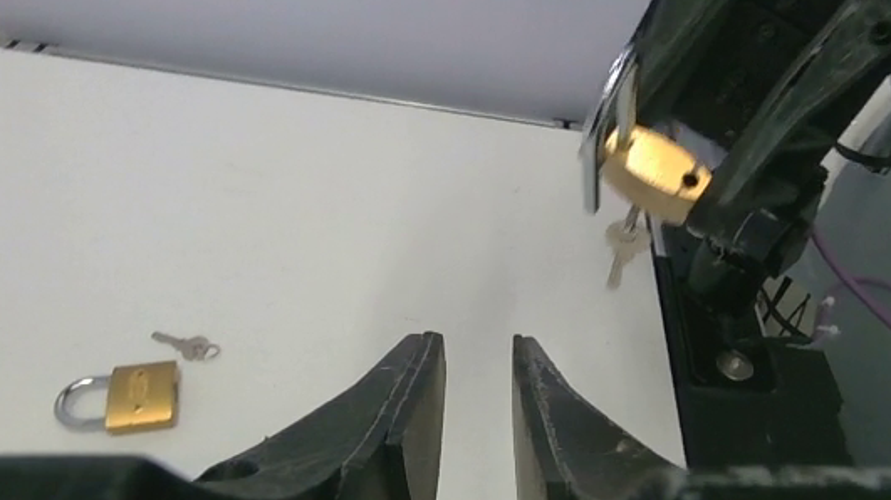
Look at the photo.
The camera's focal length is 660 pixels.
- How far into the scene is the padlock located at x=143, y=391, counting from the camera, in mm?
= 430
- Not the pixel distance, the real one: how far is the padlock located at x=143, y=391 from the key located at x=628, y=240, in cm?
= 41.3
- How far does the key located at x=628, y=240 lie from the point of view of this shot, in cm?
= 61.1
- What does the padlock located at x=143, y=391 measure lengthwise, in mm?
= 79
